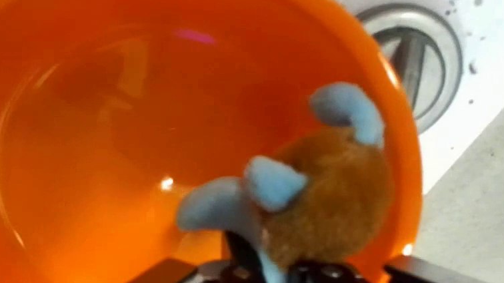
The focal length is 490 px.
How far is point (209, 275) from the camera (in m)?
0.128
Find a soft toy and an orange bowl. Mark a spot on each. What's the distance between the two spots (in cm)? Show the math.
Soft toy: at (305, 206), depth: about 13.8 cm
Orange bowl: at (124, 70), depth: about 18.4 cm
Offset in the image plane: about 7.6 cm
Depth offset = 18.4 - 13.8 = 4.6 cm
Total distance = sqrt(offset in the image plane^2 + depth offset^2) = sqrt(7.6^2 + 4.6^2) = 8.9 cm
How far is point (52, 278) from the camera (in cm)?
21.2
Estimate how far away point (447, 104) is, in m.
0.195
